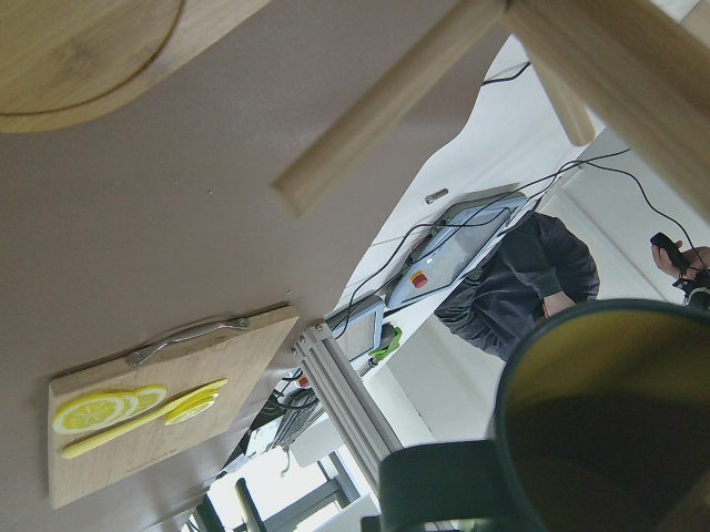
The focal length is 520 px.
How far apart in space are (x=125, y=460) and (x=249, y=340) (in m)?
0.250

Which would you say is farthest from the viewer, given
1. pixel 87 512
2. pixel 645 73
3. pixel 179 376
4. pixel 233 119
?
pixel 87 512

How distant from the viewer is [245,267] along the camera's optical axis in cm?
43.8

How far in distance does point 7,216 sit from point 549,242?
1.365 metres

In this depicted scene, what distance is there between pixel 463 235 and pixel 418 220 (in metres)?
0.136

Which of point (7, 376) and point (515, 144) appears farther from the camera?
point (515, 144)

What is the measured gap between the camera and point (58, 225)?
28.4 cm

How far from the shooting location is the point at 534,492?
16.6cm

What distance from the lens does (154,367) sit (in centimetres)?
45.9

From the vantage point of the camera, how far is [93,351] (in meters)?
0.414

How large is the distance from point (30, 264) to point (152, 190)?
81 millimetres

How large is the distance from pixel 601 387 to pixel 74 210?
26.9 cm

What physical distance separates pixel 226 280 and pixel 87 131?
0.687 ft

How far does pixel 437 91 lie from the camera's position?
38.2 centimetres

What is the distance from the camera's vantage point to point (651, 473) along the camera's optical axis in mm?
157

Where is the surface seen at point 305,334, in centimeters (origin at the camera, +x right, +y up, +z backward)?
(-6.1, -8.0, -63.3)

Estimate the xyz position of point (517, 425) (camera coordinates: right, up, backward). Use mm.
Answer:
(50, -49, -160)

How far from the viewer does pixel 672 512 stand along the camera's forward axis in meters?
0.147

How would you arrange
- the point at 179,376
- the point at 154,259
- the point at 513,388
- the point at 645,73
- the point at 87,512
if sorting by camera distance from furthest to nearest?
the point at 87,512
the point at 179,376
the point at 154,259
the point at 513,388
the point at 645,73

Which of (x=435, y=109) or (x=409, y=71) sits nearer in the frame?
(x=409, y=71)

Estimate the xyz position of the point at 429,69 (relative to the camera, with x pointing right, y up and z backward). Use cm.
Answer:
(1.7, 4.5, -11.6)

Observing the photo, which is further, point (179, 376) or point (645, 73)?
point (179, 376)

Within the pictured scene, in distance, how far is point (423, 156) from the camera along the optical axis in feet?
1.486
